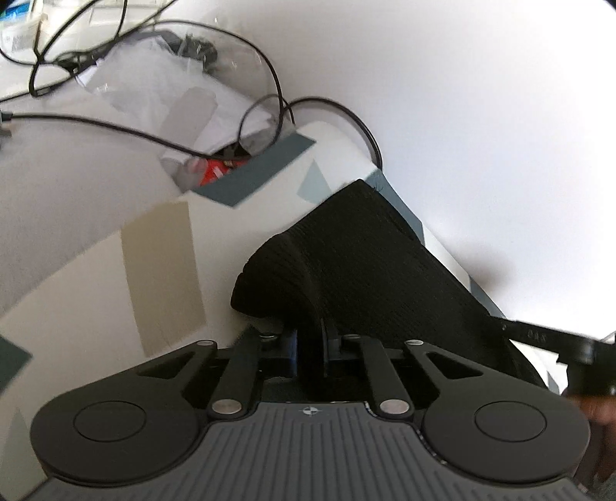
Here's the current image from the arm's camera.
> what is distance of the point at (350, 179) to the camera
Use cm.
28.3 cm.
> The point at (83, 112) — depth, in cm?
15.9 cm.
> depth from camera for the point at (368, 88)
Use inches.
10.6 in.
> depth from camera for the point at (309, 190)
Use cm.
24.5 cm.
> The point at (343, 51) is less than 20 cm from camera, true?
No.
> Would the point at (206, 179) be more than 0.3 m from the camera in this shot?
No.
